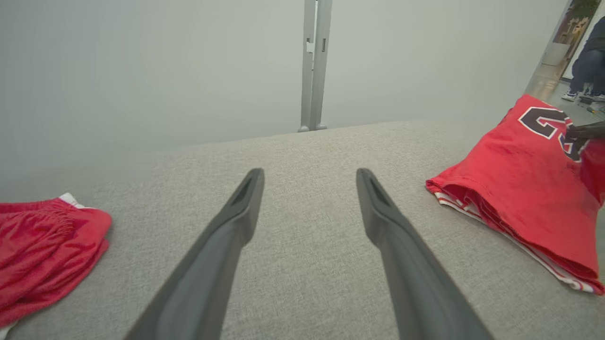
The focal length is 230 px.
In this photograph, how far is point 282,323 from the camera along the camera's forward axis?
0.167m

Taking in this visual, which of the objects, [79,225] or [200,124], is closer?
[79,225]

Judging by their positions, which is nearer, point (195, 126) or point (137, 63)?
point (137, 63)

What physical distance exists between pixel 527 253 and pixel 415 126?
0.318m

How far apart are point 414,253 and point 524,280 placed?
23.7 cm

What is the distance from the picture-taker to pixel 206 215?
0.249m

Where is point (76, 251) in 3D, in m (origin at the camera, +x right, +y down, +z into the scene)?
(-0.190, 0.076, 0.185)

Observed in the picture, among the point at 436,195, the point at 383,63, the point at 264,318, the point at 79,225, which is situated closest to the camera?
the point at 264,318

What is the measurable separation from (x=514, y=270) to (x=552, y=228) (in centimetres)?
6.3

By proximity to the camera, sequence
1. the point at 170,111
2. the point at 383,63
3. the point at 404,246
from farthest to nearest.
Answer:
the point at 383,63 → the point at 170,111 → the point at 404,246

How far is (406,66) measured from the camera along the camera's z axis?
2.543 feet

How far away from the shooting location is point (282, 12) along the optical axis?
1.886ft

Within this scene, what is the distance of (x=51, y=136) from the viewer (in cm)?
53.7

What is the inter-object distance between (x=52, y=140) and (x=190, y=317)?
0.775 meters

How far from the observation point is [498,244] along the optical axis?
0.231 m

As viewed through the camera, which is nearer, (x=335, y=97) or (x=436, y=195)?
(x=436, y=195)

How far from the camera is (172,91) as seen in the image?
584 millimetres

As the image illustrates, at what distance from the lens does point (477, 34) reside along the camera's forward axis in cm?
78.9

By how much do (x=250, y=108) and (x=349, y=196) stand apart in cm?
49.2

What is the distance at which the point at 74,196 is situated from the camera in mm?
273

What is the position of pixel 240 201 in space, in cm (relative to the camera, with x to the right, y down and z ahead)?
(-2.2, 1.4, 8.4)

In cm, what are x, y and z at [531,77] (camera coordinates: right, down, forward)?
(105.4, -38.9, 99.2)

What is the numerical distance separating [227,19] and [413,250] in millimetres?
640
